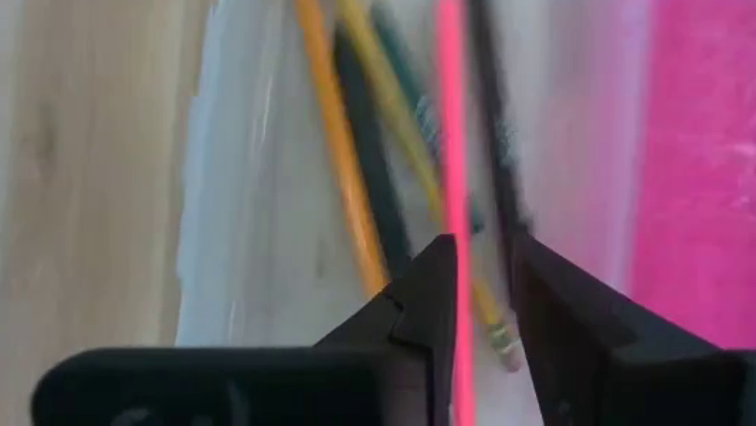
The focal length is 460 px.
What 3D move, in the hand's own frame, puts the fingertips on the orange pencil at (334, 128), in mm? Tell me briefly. 47 millimetres left, 15 millimetres up and 56 millimetres forward to reach the orange pencil at (334, 128).
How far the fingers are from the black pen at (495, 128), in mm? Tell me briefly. About 69 millimetres straight-line.
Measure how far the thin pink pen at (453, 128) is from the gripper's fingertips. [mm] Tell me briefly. Estimated at 68 millimetres.
